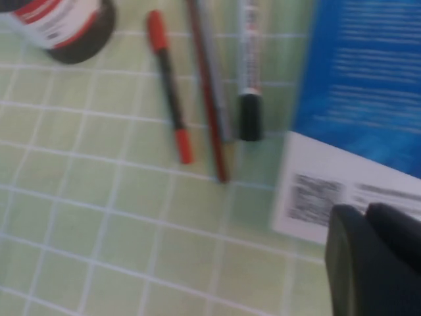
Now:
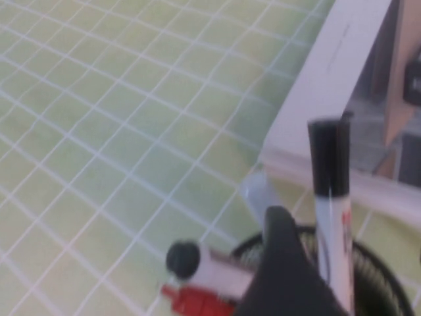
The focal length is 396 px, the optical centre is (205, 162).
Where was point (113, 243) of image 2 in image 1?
out of view
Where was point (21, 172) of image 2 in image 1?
out of view
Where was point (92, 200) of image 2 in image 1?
out of view
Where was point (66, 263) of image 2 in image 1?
out of view
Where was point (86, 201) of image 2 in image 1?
out of view
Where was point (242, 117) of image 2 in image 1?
out of view
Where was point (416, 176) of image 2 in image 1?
out of view
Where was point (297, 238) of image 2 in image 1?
on the gripper
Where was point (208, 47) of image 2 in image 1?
out of view
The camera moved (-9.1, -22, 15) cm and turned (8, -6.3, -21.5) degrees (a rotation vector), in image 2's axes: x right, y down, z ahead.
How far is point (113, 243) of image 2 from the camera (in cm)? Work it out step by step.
In image 1: out of view, so can't triangulate
Depth ~ 32.4 cm
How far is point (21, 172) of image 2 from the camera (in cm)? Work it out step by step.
In image 1: out of view, so can't triangulate
Depth ~ 39.4 cm
